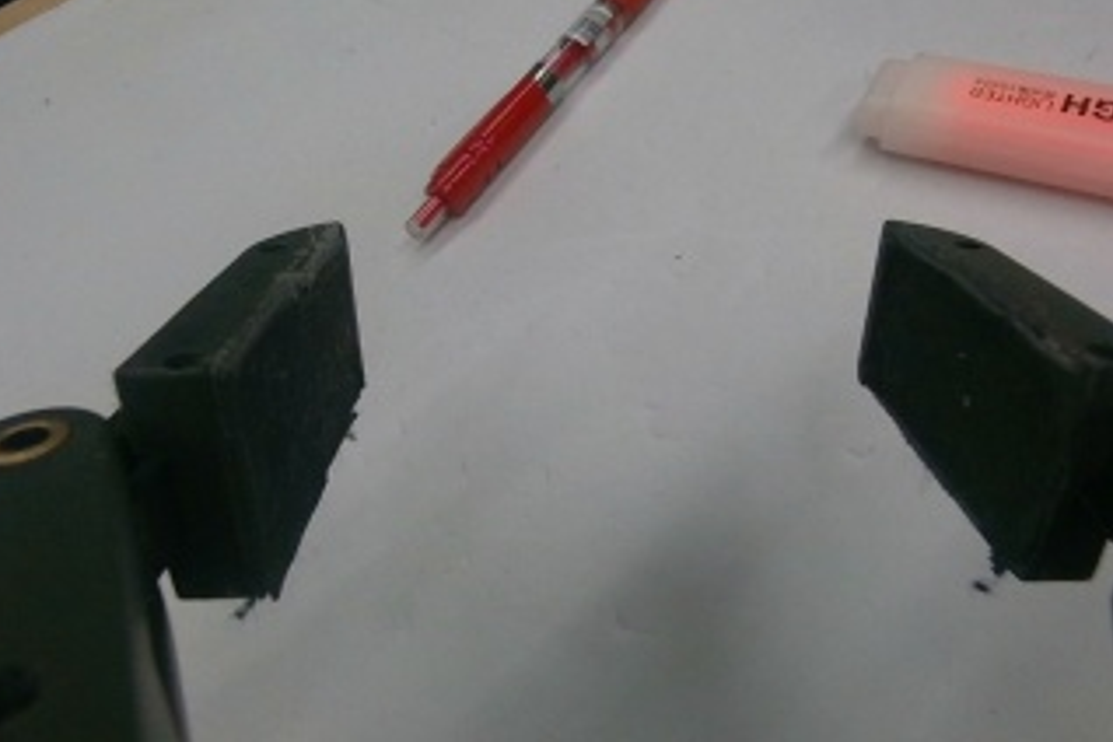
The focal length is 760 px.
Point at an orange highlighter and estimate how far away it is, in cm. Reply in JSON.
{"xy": [1100, 141], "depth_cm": 15.1}
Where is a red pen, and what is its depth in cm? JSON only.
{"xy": [554, 71], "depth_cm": 21.1}
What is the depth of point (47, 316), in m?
0.20
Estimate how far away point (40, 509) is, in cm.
6.3
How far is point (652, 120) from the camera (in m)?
0.20
